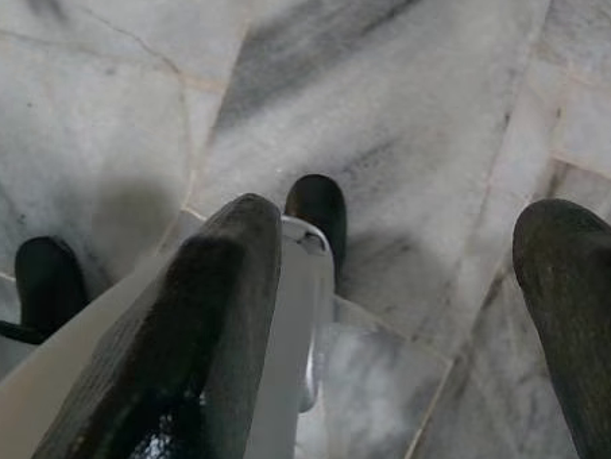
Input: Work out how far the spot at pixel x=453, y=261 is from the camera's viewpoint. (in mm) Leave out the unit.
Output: 650
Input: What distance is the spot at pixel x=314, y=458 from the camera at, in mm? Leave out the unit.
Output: 692
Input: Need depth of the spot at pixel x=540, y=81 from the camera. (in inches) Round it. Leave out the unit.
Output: 24
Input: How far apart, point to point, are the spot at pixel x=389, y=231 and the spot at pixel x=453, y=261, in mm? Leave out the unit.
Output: 86
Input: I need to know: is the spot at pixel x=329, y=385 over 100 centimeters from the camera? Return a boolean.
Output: false
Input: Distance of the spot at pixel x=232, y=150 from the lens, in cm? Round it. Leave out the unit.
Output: 65
